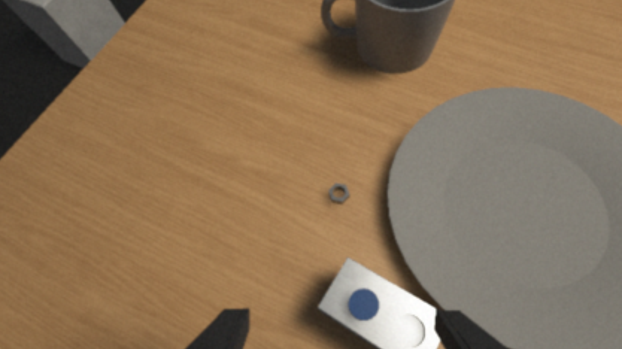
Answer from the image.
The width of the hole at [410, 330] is 0.8 in.
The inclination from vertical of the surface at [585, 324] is 76 deg.
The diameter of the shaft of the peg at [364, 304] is 0.8 in.
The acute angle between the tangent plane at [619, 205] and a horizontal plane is 19 deg.
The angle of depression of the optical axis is 64 deg.
